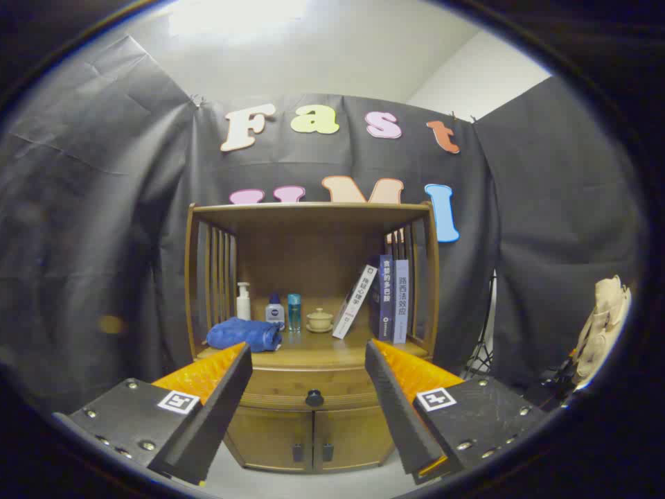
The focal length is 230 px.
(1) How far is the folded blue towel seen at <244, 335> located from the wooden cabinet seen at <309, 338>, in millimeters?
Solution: 218
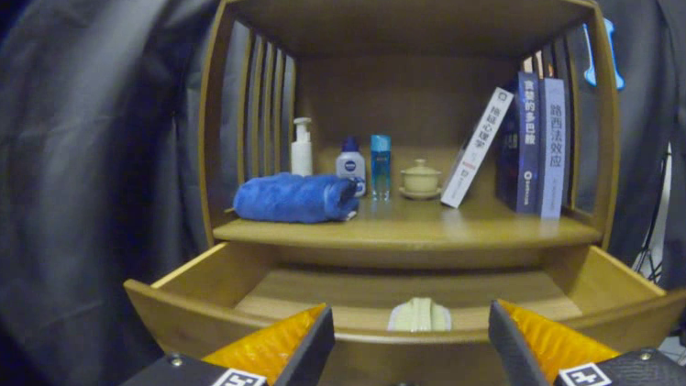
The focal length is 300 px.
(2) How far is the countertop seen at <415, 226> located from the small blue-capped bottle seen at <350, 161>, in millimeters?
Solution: 266
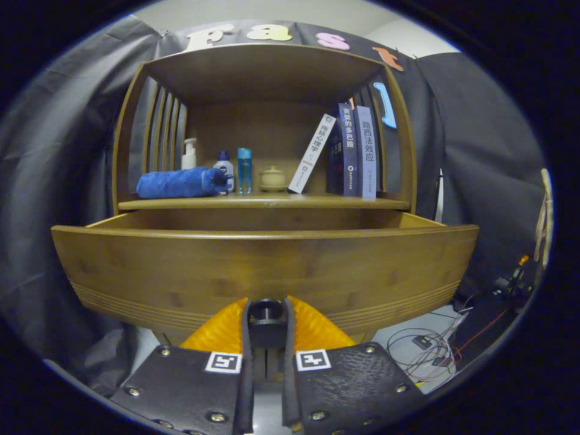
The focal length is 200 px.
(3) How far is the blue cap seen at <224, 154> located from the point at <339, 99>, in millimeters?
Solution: 443
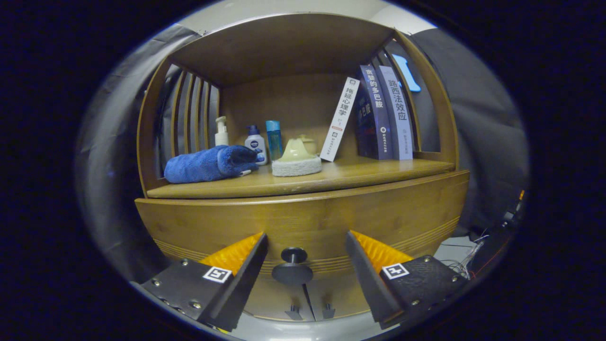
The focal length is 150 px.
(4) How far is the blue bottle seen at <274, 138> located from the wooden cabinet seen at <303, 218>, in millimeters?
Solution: 333
